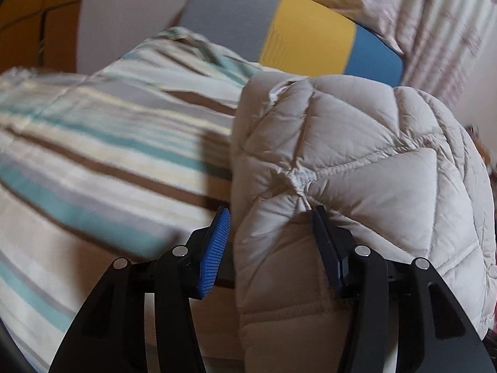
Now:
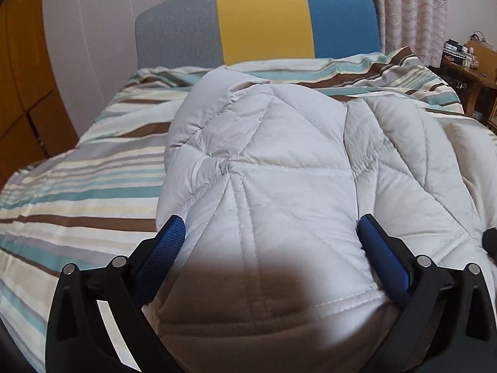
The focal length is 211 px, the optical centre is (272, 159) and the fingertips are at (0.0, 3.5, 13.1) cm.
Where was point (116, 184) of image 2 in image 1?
[167, 146]
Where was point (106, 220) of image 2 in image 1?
[158, 183]
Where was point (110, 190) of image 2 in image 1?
[158, 150]
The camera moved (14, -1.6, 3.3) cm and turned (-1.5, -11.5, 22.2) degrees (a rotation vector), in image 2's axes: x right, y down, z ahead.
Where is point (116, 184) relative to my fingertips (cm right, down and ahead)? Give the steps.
Same point in image 1: (167, 146)
Lens distortion: too large to triangulate
Estimated depth ≈ 23.7 cm
Right of the camera ≈ -22.3 cm
Down from the camera ≈ 3.5 cm
From the fingertips = (right, down, depth) − fingertips = (-22.3, 3.5, 23.7) − (0.0, 3.5, 13.1) = (-22.3, 0.0, 10.6) cm
Between the fingers? no
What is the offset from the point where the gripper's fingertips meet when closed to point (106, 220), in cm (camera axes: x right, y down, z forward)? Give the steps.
Same point in image 1: (158, 183)
Lens distortion: too large to triangulate
Estimated depth ≈ 18.9 cm
Right of the camera ≈ -20.3 cm
Down from the camera ≈ 7.4 cm
From the fingertips = (right, down, depth) − fingertips = (-20.3, 7.4, 18.9) − (0.0, 3.5, 13.1) = (-20.3, 3.9, 5.8) cm
Between the fingers? no
